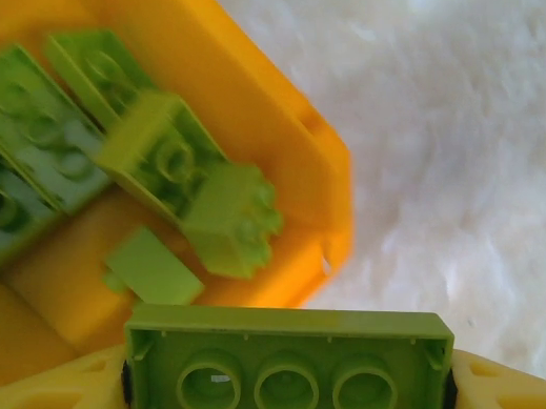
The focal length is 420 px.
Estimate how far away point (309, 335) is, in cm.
7.7
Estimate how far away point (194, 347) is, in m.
0.083
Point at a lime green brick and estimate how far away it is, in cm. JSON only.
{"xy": [239, 386], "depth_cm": 8.0}
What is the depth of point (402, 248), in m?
0.227
